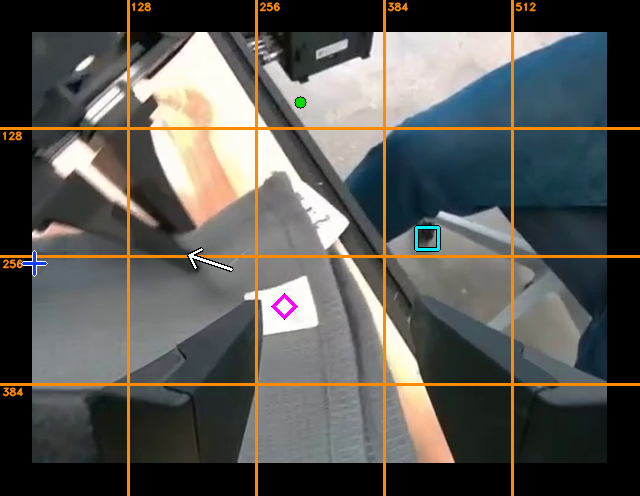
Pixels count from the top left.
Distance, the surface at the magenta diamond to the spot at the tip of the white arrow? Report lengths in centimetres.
5.6 cm
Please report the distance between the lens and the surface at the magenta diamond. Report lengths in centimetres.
Roughly 19.2 cm from the viewpoint.
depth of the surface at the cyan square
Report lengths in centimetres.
The depth is 111.9 cm.
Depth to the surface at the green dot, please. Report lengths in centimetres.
The depth is 139.1 cm.
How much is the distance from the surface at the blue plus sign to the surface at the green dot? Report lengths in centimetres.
It's about 130.7 cm.
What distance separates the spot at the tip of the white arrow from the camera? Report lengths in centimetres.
It's roughly 19.8 cm from the lens.
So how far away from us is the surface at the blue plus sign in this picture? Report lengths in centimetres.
It's 19.9 cm away.
